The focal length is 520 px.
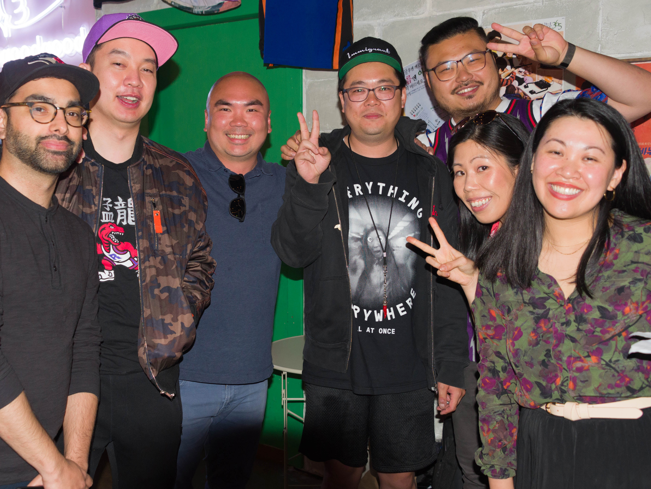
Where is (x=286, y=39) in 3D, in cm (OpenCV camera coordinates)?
(-25, -131, 331)

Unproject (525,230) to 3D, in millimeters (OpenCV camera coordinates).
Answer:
(639, -44, 1663)

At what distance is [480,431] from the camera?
1740 millimetres

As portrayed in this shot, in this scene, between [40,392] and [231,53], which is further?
[231,53]

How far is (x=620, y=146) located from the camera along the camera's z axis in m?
1.52

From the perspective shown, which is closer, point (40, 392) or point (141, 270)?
point (40, 392)

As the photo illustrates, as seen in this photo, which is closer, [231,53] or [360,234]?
[360,234]

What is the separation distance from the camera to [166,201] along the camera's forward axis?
2.19 m

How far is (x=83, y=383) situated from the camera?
1850 mm

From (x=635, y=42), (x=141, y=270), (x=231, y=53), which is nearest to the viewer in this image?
(x=141, y=270)

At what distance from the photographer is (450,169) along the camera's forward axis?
2.16m

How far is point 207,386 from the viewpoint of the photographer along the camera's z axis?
7.80 ft

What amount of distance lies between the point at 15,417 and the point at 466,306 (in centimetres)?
180

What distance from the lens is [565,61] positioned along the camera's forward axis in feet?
7.01

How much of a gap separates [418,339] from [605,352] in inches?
38.7

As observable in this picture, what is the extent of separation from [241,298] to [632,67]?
1.93m

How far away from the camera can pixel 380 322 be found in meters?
2.34

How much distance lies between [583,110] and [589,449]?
0.96 metres

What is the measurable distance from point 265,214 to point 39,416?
4.15ft

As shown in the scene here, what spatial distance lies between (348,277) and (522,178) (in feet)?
3.08

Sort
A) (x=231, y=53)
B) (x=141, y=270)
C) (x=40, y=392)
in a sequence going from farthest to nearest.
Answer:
(x=231, y=53) → (x=141, y=270) → (x=40, y=392)

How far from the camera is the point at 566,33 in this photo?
2624mm

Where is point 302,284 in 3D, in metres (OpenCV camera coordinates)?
(-0.16, 0.28, 3.59)
